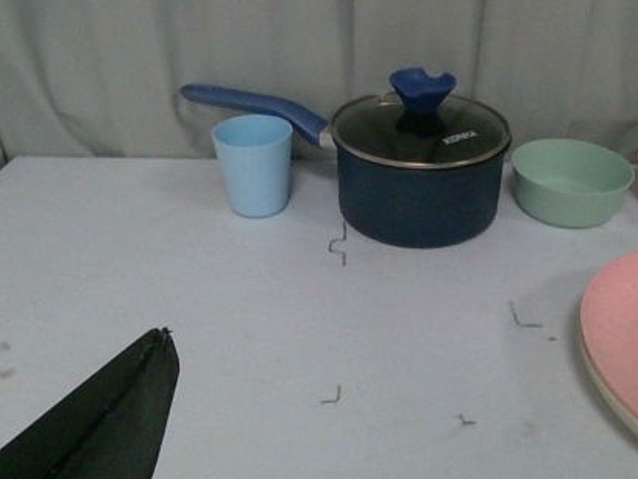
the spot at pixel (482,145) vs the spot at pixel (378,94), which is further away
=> Looks like the spot at pixel (378,94).
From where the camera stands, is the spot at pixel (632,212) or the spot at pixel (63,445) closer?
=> Closer: the spot at pixel (63,445)
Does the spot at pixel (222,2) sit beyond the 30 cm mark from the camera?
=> yes
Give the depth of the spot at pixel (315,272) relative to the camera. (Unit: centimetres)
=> It's about 55.0 cm away.
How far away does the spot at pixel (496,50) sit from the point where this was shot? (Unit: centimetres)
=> Estimated at 60.3 cm.
